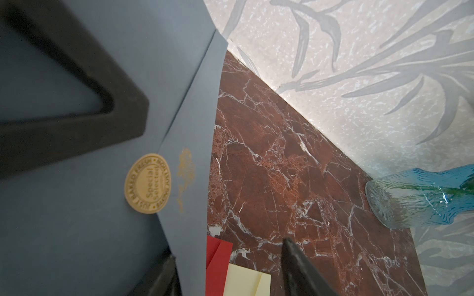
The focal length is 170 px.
* **the red envelope at pixel (x=219, y=248) vertical displacement from end effector boresight, wrist camera:** 12.0 cm down
* **the red envelope at pixel (x=219, y=248) left/right of gripper:** Left
* **end effector approach offset of the red envelope at pixel (x=219, y=248):** 8.0 cm
